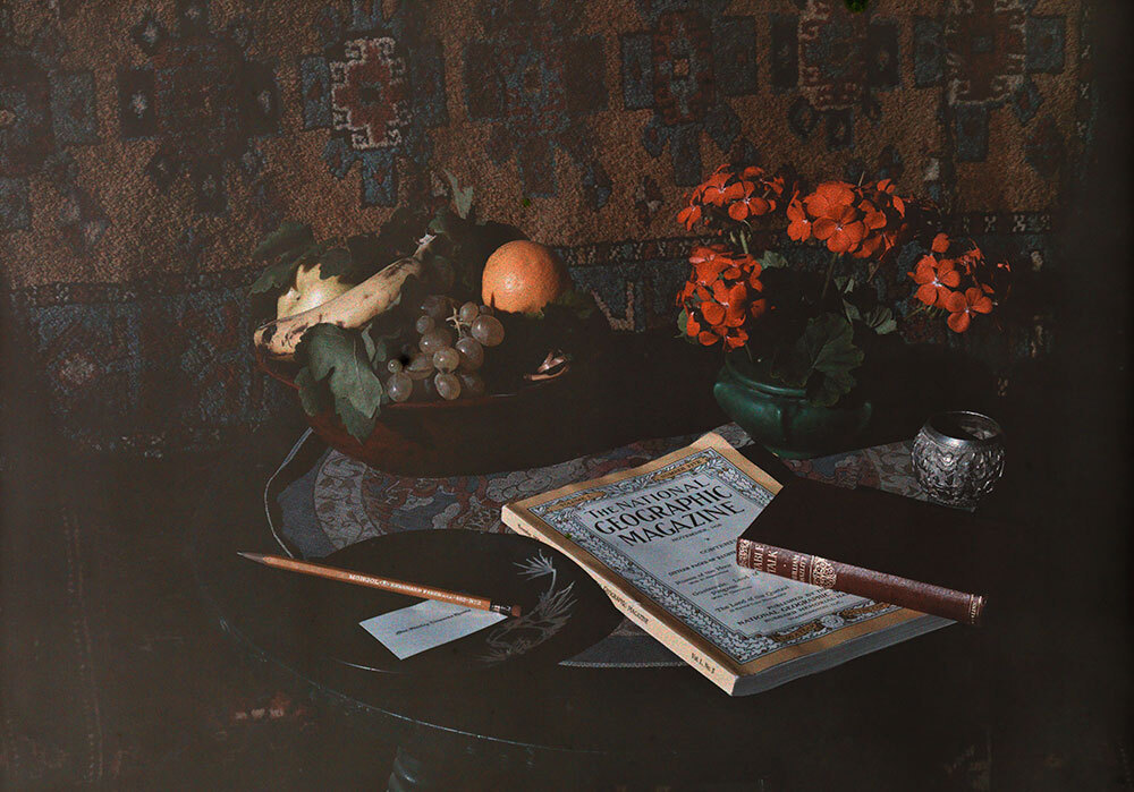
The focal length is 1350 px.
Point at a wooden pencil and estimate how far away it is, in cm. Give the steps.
Location: (382, 582)
Opposite edges: (239, 553), (518, 612)
Size in pixels = sqrt((518 - 239)^2 + (612 - 553)^2) = 285 px
Physical size ≈ 18.8 cm
Depth = focal length * physical size / size in pixels = 1350 * 18.8 / 285 = 89.1 cm
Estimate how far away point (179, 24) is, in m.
1.33
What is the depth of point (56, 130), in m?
1.34
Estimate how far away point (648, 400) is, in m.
1.14
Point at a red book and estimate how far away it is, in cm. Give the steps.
Location: (872, 546)
Opposite edges: (752, 524), (981, 573)
Size in pixels = sqrt((981 - 752)^2 + (573 - 524)^2) = 234 px
Physical size ≈ 15.3 cm
Depth = focal length * physical size / size in pixels = 1350 * 15.3 / 234 = 88.3 cm
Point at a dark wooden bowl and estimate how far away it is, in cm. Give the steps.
Location: (463, 429)
Opposite edges: (320, 436), (576, 432)
Size in pixels = sqrt((576 - 320)^2 + (436 - 432)^2) = 256 px
Physical size ≈ 18.9 cm
Depth = focal length * physical size / size in pixels = 1350 * 18.9 / 256 = 99.7 cm
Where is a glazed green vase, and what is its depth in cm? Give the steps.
Location: (787, 412)
Opposite edges: (716, 383), (859, 443)
Size in pixels = sqrt((859 - 716)^2 + (443 - 383)^2) = 155 px
Physical size ≈ 11.8 cm
Depth = focal length * physical size / size in pixels = 1350 * 11.8 / 155 = 102.8 cm
